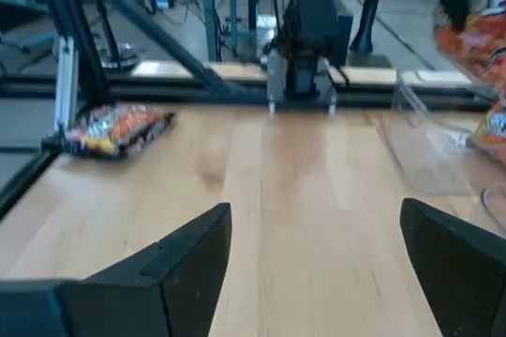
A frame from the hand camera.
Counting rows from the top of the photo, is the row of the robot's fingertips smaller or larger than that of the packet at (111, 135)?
larger
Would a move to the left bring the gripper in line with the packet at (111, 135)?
yes
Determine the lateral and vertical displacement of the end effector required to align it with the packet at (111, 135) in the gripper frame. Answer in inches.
9.3 in left, then 1.7 in down
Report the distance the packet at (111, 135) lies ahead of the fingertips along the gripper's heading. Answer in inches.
11.3 in
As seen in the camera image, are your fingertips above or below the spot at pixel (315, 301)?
above
